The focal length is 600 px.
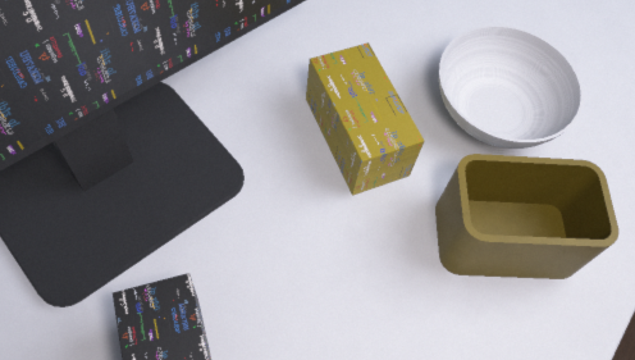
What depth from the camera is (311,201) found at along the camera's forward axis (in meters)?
0.613

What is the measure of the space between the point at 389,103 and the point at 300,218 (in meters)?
0.145

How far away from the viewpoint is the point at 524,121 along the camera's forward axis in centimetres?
67.5

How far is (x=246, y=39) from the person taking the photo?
70.9 cm

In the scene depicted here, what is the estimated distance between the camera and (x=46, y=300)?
0.538 metres

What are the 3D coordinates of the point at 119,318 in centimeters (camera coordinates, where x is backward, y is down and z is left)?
(-46.7, 10.6, 15.2)

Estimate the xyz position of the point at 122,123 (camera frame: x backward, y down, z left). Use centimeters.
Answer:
(-62.9, -5.9, 20.3)

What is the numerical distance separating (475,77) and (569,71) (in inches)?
4.00

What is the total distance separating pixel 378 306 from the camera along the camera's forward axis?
56.6 cm

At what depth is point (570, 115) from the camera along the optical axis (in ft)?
2.082

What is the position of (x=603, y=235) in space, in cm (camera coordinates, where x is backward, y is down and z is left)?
(-53.9, 5.0, -25.9)

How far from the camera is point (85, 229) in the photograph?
571mm

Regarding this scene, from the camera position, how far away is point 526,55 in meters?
0.686

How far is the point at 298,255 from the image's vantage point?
58.4cm

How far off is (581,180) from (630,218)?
0.340 feet
